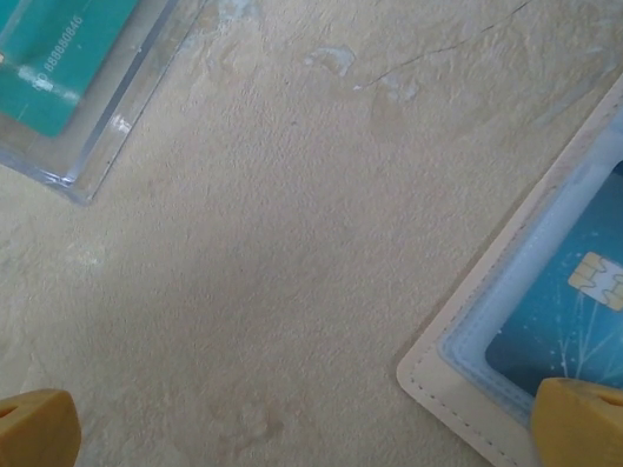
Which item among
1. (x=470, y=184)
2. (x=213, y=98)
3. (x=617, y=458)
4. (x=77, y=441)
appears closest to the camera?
(x=617, y=458)

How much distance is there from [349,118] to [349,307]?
53 mm

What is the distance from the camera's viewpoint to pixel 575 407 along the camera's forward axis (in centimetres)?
8.2

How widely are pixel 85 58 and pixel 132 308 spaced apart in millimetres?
85

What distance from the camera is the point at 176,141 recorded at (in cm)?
14.5

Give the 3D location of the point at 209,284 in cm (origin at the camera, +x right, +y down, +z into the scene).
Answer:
(-2.9, 1.4, 13.0)

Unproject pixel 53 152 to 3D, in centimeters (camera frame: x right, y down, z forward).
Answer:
(-8.6, -2.7, 14.9)

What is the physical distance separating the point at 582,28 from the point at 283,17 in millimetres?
84

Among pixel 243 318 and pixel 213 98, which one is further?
pixel 213 98

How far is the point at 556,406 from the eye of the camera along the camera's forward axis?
3.45 inches

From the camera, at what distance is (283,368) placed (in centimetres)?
11.8

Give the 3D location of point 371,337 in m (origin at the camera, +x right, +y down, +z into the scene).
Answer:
(0.015, 0.026, 0.114)

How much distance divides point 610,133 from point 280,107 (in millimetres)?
85

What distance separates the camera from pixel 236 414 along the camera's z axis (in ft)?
0.391

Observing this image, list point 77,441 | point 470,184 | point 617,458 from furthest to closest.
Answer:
point 470,184, point 77,441, point 617,458

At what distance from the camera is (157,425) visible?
12.4 cm

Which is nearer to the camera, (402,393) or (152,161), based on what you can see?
(402,393)

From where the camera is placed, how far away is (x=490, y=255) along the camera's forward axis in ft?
0.360

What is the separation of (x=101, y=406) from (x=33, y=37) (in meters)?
0.114

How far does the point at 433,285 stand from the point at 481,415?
1.21 inches

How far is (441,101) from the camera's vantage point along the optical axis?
0.124 meters

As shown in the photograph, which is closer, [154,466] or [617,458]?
[617,458]

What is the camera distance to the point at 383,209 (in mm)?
121
